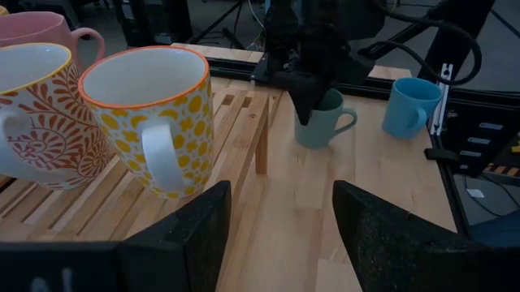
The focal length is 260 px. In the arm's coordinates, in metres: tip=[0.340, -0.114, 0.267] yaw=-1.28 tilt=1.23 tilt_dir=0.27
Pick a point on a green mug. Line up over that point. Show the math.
Green mug: pixel (322, 124)
Where the gripper would land: below the picture
Gap right in the picture ≈ 0.108 m
Gap up in the picture ≈ 0.317 m
Picture right, in the arm's axes = (cos(yaw), sin(yaw)) = (cos(-1.28), sin(-1.28)) = (0.287, -0.958)
Picture up, in the arm's axes = (-sin(yaw), cos(yaw)) = (0.958, 0.287)
Move = gap right × picture right + gap up × picture up = 0.108 × (0.287, -0.958) + 0.317 × (0.958, 0.287) = (0.335, -0.012) m
Target = tip + move = (0.340, -0.114) + (0.335, -0.012) = (0.675, -0.126) m
Length of the move = √(0.335² + (-0.012)²) = 0.335 m
Already lined up (within 0.02 m)? 0.335 ≥ 0.02, so no
